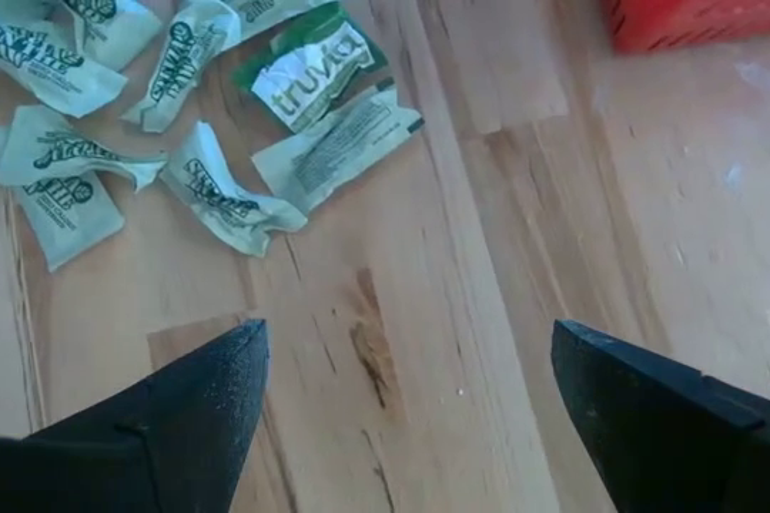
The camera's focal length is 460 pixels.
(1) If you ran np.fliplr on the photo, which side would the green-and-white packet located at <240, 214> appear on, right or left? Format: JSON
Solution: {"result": "right"}
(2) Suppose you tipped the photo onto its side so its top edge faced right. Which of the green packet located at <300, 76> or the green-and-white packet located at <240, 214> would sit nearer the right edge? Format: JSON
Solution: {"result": "the green packet"}
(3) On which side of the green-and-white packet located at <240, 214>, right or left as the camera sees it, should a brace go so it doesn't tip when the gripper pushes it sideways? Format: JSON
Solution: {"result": "left"}
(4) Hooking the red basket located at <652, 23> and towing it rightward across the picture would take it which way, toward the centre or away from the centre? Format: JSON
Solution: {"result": "away from the centre"}
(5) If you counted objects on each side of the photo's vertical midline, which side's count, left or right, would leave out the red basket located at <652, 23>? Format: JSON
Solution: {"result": "left"}
